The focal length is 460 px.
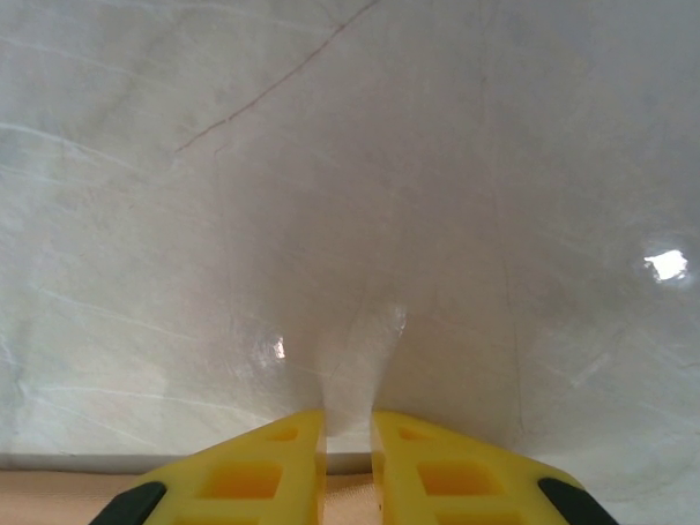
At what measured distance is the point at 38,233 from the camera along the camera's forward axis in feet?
0.271

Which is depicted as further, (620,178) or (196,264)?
(196,264)

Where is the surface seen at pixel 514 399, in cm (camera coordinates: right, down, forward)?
(2.9, 2.4, 8.1)

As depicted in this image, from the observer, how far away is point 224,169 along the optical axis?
69mm

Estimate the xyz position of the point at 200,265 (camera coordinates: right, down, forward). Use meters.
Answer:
(-0.026, 0.001, 0.079)

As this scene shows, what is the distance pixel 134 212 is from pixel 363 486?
0.072 meters

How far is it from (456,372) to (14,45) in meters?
0.087

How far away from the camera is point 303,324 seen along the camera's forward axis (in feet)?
0.267

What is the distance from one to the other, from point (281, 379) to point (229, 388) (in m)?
0.013

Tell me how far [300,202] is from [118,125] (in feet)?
0.100

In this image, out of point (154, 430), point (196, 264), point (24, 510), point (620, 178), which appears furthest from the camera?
point (24, 510)

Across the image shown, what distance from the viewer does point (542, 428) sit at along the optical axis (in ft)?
0.272

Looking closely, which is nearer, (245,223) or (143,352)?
(245,223)

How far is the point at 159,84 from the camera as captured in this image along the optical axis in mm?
64

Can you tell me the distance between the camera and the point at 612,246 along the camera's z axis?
0.064m

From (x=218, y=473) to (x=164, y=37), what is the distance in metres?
0.064

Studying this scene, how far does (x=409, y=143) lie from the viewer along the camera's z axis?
0.062 metres

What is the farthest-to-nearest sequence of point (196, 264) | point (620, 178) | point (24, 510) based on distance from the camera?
point (24, 510) > point (196, 264) > point (620, 178)

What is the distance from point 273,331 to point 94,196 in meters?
0.039

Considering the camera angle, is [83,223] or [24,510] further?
[24,510]

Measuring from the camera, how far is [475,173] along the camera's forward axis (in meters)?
0.062

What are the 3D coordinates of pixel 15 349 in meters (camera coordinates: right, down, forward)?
(-0.076, 0.020, 0.101)

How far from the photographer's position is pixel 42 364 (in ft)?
0.335
